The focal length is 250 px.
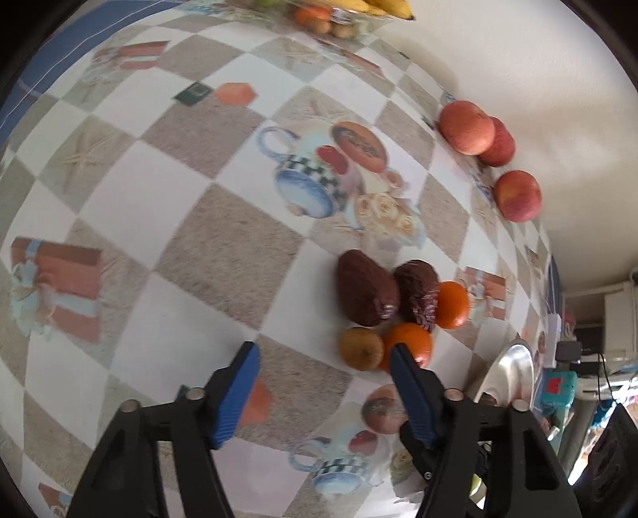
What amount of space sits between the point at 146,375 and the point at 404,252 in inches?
7.01

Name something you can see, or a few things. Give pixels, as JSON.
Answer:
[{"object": "orange", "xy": [408, 340]}]

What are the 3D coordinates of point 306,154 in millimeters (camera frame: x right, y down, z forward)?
(-11, -81, 143)

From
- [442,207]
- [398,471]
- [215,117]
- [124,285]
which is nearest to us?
[124,285]

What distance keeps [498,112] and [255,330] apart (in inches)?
17.91

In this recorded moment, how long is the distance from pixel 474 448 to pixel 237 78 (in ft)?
0.775

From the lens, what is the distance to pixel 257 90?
5.19 inches

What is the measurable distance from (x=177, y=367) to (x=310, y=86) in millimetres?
213

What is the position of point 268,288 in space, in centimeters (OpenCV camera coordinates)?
(-2.9, 0.4, 12.5)

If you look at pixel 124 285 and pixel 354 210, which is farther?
pixel 354 210

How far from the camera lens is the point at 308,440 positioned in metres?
0.121

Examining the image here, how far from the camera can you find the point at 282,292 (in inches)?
5.07

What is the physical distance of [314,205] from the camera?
0.143 meters

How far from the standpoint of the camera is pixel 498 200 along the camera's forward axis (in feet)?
0.826

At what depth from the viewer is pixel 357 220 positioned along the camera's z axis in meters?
0.154

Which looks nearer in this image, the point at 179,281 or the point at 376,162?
the point at 179,281

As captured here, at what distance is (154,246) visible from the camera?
0.102 m

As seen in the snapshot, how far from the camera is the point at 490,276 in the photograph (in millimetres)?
215
